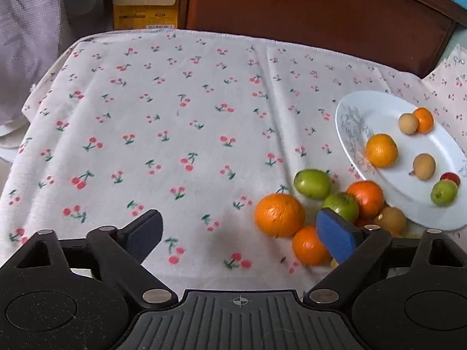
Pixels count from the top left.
The horizontal direction the orange at x=278, y=213 must move in the image to reach the white plate at x=365, y=113 is right.
In the camera's frame, moving the orange at x=278, y=213 to where the green fruit at x=312, y=183 is takes 3 centimetres right, 2 centimetres up and 3 centimetres forward.
the orange at x=278, y=213 is the destination; in depth from the camera, the white plate at x=365, y=113 goes closer
The answer for where the orange at x=278, y=213 is vertically in the image relative to the white plate at x=365, y=113 is down.
